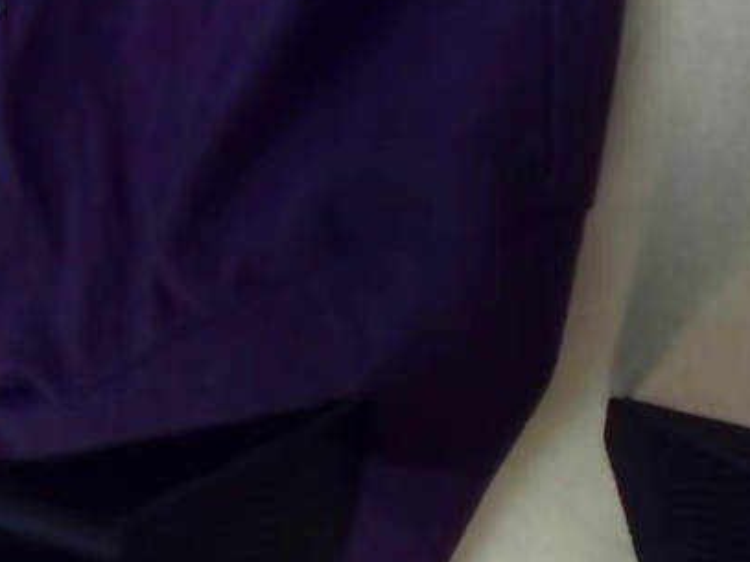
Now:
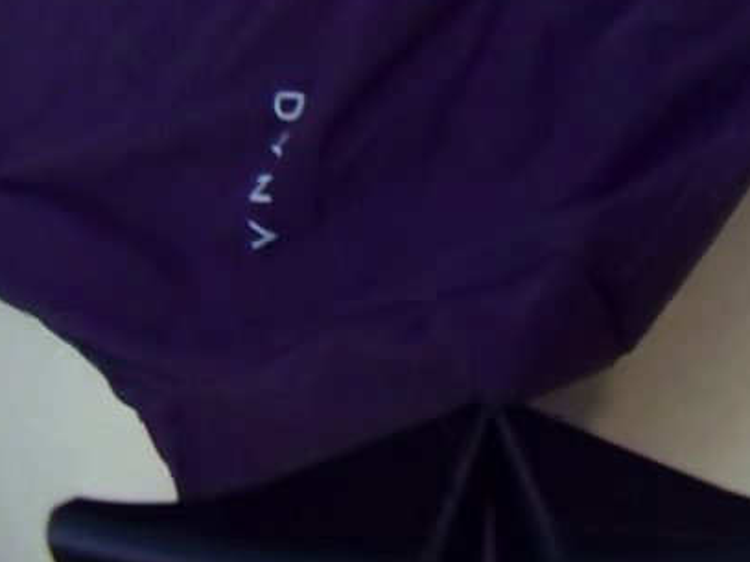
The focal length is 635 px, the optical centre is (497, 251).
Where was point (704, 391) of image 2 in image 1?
[626, 202]
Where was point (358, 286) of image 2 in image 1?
[85, 188]
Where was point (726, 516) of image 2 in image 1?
on the gripper
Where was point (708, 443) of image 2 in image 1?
[658, 291]
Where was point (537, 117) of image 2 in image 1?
out of view
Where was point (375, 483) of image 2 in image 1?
on the gripper
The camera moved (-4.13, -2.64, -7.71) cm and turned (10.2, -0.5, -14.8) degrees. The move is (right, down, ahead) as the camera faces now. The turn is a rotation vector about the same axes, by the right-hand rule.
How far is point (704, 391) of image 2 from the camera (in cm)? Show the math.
Same point in image 1: (626, 202)
Lens distortion: too large to triangulate
Depth ≈ 18.3 cm
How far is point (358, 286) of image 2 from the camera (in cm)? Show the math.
Same point in image 1: (85, 188)
Lens distortion: too large to triangulate
Depth ≈ 19.7 cm
